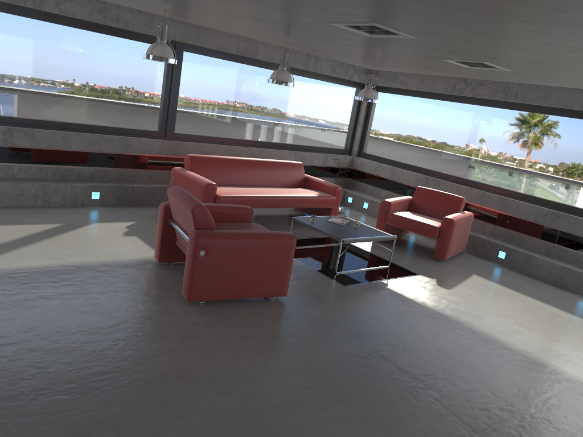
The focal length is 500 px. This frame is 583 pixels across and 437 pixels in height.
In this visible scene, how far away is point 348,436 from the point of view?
10.1 feet

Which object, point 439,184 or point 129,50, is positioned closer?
point 129,50

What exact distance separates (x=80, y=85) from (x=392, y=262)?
4959 millimetres

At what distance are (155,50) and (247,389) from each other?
13.2ft

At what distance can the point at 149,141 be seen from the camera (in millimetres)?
7701

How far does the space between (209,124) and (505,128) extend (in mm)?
4891

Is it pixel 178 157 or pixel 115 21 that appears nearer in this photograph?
pixel 115 21

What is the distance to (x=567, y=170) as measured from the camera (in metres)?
7.58

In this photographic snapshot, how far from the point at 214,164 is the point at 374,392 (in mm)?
4813

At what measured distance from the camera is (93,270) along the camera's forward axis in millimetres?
4896

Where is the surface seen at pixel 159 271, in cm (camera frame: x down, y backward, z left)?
(54, -517, 136)

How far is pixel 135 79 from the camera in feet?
24.5

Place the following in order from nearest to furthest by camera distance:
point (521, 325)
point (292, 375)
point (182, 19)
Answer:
point (292, 375), point (521, 325), point (182, 19)

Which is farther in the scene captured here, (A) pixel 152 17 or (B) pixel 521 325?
(A) pixel 152 17

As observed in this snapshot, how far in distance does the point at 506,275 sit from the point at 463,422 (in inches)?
169

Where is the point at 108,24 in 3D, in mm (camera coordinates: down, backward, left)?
(-2634, -6860, 2487)

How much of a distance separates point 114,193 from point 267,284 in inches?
138

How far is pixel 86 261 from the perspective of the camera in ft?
16.7

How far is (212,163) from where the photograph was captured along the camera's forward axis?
7571 mm

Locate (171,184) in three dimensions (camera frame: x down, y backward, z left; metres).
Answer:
(-0.50, -7.38, 1.75)

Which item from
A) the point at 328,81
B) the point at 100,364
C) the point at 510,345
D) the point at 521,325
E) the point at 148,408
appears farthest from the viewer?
the point at 328,81

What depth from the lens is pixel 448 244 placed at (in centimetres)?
724

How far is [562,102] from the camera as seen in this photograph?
24.4ft
